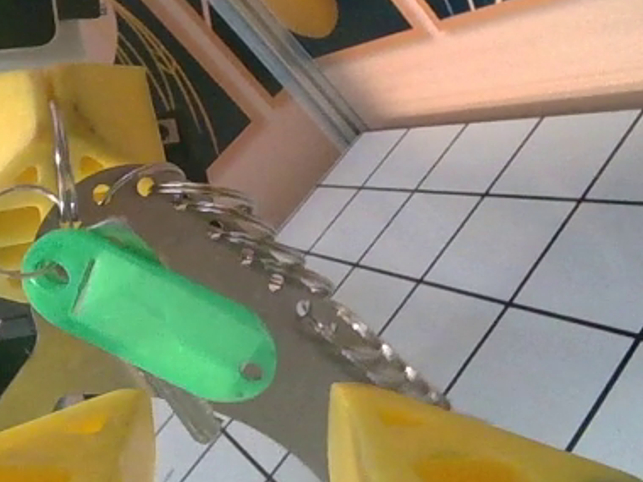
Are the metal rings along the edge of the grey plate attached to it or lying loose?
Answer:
The rings are attached, looped through holes along the plate's edge.
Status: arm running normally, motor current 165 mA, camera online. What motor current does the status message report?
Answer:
165 mA
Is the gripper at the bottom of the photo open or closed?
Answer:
The gripper is open, with a gap between its yellow fingers.
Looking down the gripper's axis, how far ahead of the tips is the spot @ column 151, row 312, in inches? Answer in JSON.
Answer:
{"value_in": 1.1}
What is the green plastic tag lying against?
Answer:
A flat grey plate with rings
